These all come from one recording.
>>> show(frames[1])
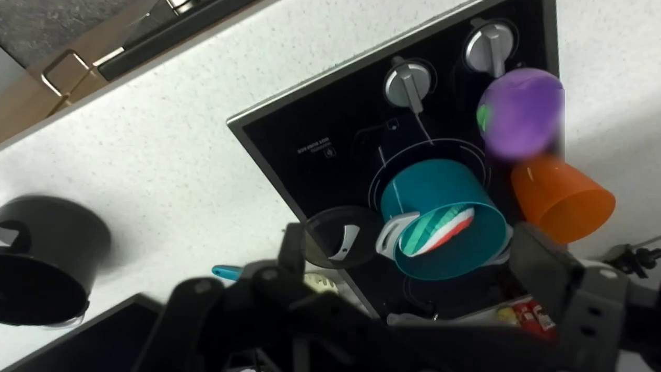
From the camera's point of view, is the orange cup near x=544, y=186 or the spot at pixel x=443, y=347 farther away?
The orange cup near x=544, y=186.

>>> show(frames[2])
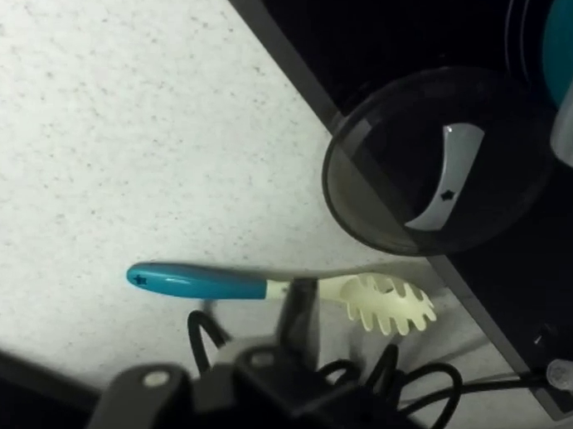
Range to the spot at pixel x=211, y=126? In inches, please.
10.8 inches.

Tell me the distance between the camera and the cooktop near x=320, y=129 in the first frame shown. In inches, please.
14.4 inches.

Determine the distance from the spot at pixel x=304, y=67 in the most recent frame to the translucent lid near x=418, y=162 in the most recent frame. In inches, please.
2.7 inches.

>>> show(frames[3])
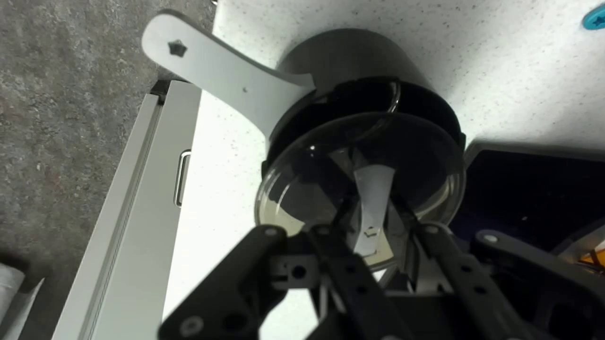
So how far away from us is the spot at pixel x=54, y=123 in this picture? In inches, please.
44.3 inches.

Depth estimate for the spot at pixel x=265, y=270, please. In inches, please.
4.2 inches.

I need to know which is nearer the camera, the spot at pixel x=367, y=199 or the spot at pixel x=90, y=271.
The spot at pixel x=367, y=199.

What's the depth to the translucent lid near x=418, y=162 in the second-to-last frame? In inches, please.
10.9 inches.

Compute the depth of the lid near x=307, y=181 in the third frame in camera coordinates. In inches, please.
6.8 inches.

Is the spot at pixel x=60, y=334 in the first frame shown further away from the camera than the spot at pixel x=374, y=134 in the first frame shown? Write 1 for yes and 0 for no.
1

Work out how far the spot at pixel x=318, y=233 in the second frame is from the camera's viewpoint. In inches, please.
12.7 inches.

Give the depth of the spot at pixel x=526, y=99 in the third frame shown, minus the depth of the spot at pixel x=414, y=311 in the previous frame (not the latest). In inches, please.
-2.4 inches.

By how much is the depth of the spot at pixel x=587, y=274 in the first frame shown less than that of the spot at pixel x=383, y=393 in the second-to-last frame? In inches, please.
9.7 inches.

